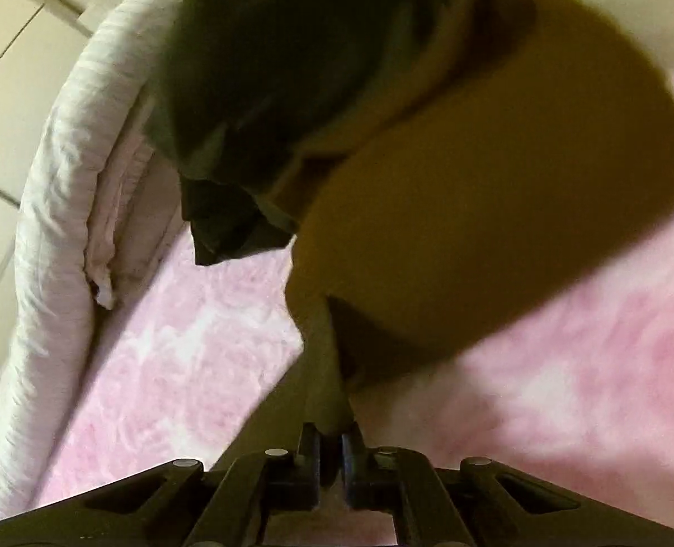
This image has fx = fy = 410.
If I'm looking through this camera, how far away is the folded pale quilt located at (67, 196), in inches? 20
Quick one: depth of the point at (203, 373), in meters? 0.33
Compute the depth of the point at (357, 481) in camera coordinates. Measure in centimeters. 8
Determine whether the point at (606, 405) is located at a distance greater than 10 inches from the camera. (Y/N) N
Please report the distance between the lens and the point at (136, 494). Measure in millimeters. 65
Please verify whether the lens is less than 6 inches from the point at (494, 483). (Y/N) Y
